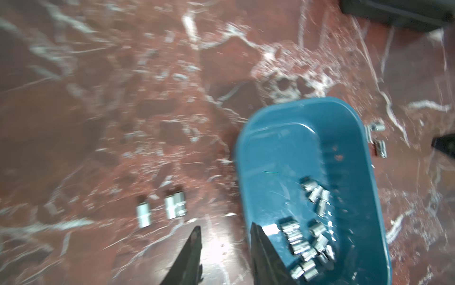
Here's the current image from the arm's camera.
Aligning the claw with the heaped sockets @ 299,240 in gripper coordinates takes 10.1 centimetres to the right and 12.9 centimetres down.
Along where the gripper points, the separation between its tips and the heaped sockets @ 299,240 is 7.9 centimetres.
